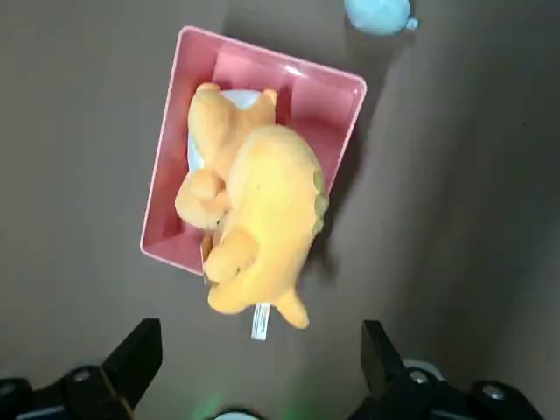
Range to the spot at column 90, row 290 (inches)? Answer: 26.2 inches
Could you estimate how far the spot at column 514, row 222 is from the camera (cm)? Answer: 49.8 centimetres
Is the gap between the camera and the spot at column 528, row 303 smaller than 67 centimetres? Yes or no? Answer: yes
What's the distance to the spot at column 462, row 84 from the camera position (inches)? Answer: 18.3 inches
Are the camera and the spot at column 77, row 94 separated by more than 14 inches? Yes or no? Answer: yes
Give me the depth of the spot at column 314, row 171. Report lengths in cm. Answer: 36.6 centimetres
